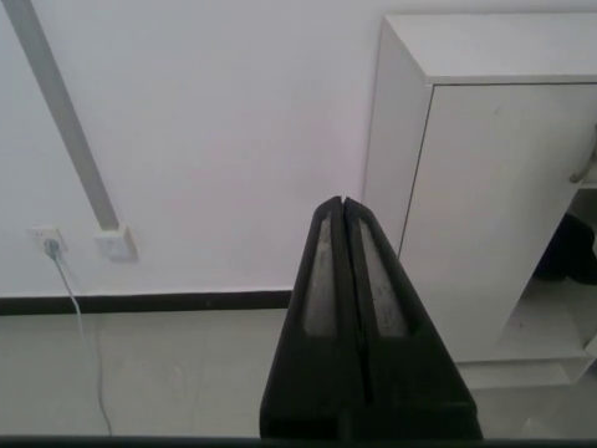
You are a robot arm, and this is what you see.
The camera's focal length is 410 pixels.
closest to lens, point [251, 299] or the cabinet @ [511, 37] = The cabinet @ [511, 37]
dist the cabinet @ [511, 37] to point [239, 71] = 38.3 cm
nearer of point [483, 351] and point [157, 286] = Point [483, 351]
point [239, 71] distance from viewpoint = 64.0 cm
point [546, 140] distance from viewpoint = 44.7 cm
sensor-to-point [499, 154] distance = 45.6 cm
